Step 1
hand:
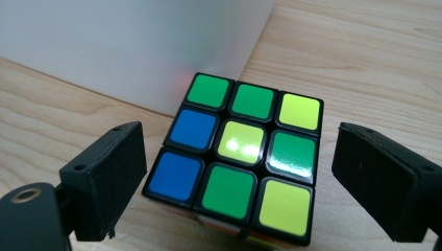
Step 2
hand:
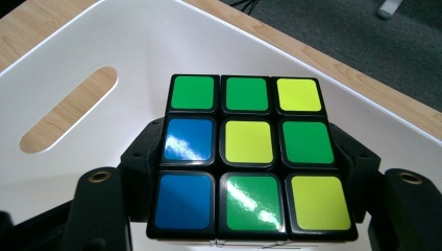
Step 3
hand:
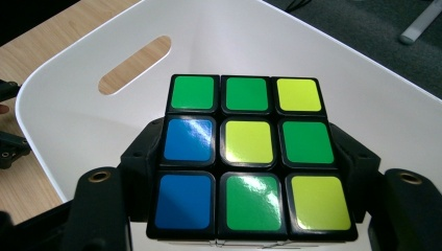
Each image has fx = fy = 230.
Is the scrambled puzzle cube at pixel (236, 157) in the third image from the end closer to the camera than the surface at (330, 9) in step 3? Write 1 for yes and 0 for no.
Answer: 1
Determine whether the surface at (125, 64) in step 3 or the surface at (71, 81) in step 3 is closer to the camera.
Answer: the surface at (71, 81) in step 3
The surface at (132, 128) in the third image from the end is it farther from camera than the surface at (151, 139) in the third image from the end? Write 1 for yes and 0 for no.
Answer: 0
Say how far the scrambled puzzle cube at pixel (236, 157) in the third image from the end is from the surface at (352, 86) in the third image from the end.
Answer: approx. 13.0 cm
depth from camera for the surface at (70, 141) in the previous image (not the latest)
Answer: approx. 18.0 cm
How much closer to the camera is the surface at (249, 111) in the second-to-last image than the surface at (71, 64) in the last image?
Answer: 8.2 cm
